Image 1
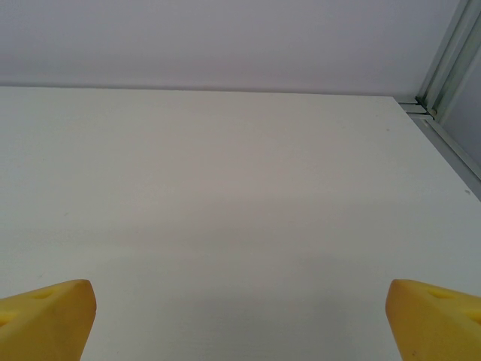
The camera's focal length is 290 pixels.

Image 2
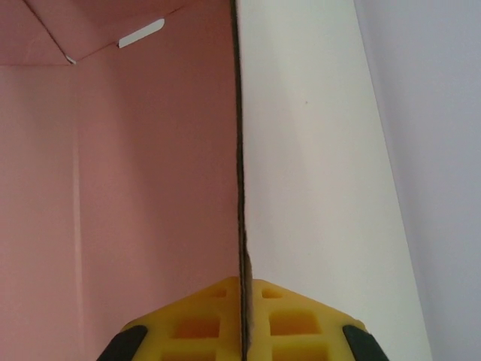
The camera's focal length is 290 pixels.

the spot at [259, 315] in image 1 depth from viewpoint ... 181 mm
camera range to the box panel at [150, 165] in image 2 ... 188 mm
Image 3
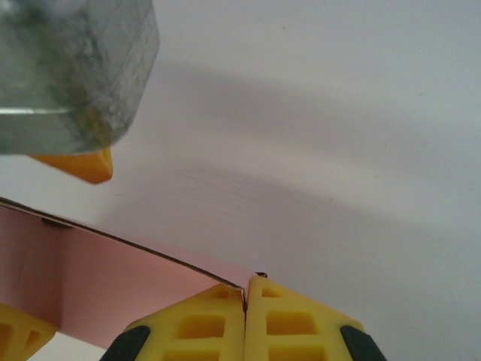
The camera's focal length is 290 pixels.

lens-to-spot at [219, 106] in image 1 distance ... 379 mm
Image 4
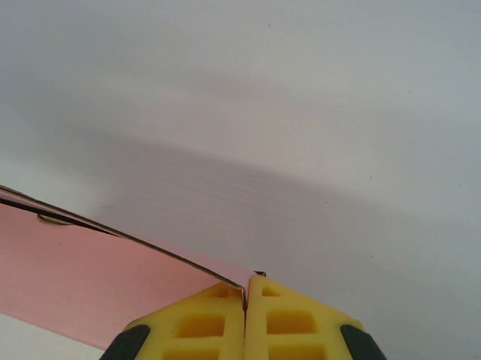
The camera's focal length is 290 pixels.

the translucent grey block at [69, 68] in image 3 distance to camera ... 48 mm
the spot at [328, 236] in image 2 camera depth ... 328 mm
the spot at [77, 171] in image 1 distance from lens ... 278 mm
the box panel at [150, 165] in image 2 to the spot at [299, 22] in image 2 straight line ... 246 mm
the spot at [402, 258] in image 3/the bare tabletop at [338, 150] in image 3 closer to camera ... the spot at [402, 258] in image 3
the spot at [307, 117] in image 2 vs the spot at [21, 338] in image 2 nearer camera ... the spot at [21, 338] in image 2
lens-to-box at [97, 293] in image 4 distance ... 120 mm
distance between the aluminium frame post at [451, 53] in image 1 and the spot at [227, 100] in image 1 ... 323 mm
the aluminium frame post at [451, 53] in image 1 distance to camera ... 409 mm
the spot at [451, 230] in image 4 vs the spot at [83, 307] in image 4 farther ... the spot at [451, 230] in image 4
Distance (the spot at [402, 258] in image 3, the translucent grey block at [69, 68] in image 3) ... 220 mm
